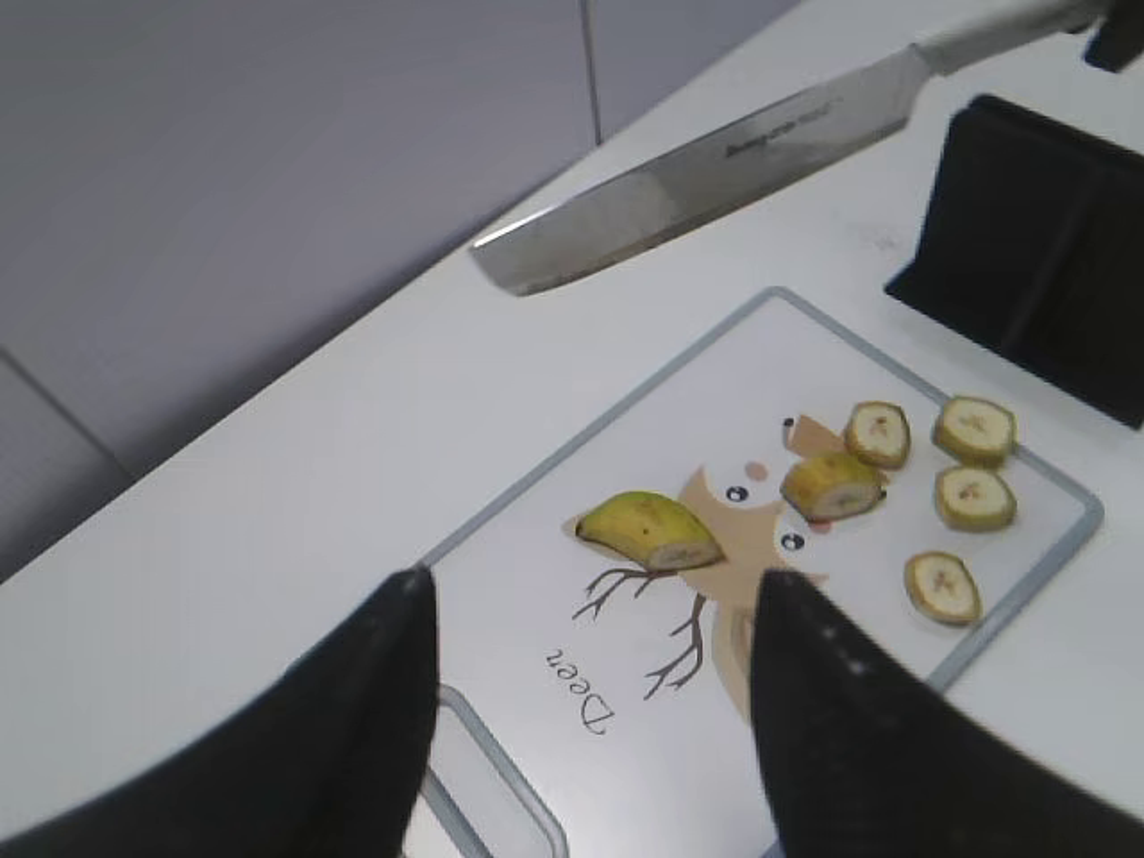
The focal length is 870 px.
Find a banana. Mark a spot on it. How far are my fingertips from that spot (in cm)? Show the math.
Where the fingertips would meet: at (592, 640), depth ≈ 12.0 cm
Banana: at (646, 526), depth ≈ 44.4 cm
Ahead = object depth - fingertip depth = 44.4 - 12.0 = 32.4 cm
Right of the fingertips ≈ 3.3 cm
Down from the fingertips ≈ 3.0 cm
Total distance = √(ahead² + right² + down²) = √(32.4² + 3.3² + 3.0²) = 32.7 cm
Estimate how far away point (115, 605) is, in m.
0.509
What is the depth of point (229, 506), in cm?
53.3
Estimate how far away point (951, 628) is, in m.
0.419
